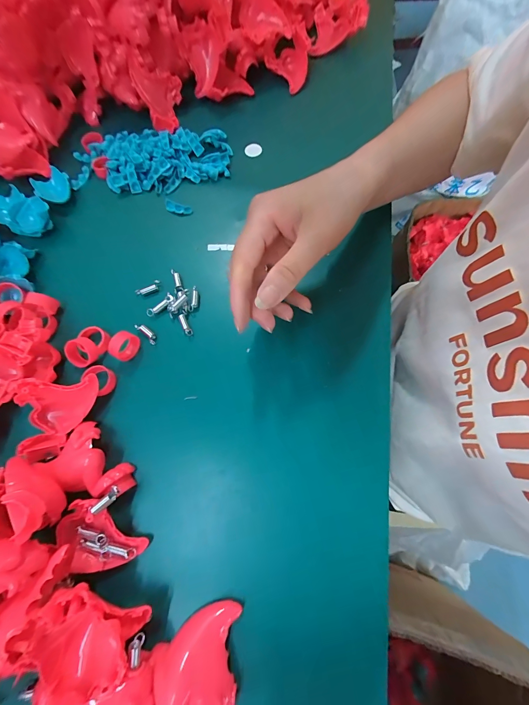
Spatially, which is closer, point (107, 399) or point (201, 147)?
point (107, 399)

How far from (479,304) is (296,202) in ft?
0.458

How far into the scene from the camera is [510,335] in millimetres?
180

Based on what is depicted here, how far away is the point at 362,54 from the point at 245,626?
2.153 feet

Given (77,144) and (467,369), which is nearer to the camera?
(467,369)

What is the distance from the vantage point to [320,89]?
0.401 metres

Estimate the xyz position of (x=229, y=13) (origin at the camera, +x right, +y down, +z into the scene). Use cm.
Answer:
(-4.2, -41.1, 36.0)

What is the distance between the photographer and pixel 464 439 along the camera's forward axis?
197 millimetres

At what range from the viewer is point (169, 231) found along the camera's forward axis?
330 millimetres

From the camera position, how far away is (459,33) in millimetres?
540

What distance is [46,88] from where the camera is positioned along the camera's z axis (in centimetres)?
36.4

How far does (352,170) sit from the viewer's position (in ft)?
0.668

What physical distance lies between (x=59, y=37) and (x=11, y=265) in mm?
285

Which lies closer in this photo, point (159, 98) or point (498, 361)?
point (498, 361)

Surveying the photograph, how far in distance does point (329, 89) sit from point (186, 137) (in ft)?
0.709

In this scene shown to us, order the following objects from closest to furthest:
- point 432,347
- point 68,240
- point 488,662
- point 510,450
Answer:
1. point 510,450
2. point 432,347
3. point 68,240
4. point 488,662

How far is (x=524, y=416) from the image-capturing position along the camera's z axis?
166mm

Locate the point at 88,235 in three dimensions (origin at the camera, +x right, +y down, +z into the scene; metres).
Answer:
(-0.199, -0.132, 0.336)

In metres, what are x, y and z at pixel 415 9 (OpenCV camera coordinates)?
(0.574, -1.308, 1.131)

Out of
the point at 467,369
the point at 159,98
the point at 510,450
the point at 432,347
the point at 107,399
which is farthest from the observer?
the point at 159,98

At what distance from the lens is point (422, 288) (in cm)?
26.2

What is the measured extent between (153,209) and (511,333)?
0.351 meters

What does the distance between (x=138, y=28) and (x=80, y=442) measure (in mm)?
447
